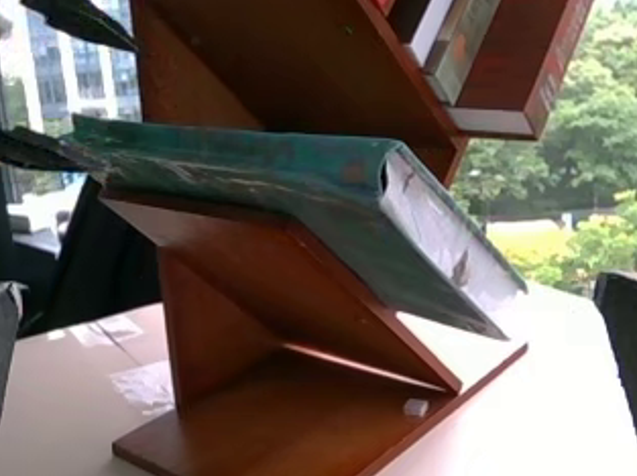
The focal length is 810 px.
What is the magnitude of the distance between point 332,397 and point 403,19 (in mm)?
275

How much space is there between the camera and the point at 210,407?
57.7 centimetres

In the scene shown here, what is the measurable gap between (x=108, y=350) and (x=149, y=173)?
36.7 cm

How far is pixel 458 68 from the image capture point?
1.465ft

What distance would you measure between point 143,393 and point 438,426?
23.8cm

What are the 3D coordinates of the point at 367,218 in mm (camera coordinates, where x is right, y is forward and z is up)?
(19, 335, 8)

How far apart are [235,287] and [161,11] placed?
0.19 m

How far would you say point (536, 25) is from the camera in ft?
1.48

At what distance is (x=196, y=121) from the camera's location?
507 millimetres

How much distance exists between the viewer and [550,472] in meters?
0.48

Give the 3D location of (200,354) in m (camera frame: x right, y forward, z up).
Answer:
(-0.085, 0.568, -0.084)

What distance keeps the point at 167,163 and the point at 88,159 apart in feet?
0.20

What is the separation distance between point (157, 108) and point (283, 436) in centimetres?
22.8

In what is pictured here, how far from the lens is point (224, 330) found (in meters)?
0.58

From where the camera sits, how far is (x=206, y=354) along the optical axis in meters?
0.57

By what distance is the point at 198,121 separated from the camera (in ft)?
1.67

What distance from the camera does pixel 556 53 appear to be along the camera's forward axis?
0.44m

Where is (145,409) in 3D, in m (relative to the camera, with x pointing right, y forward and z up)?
(-0.133, 0.605, -0.132)
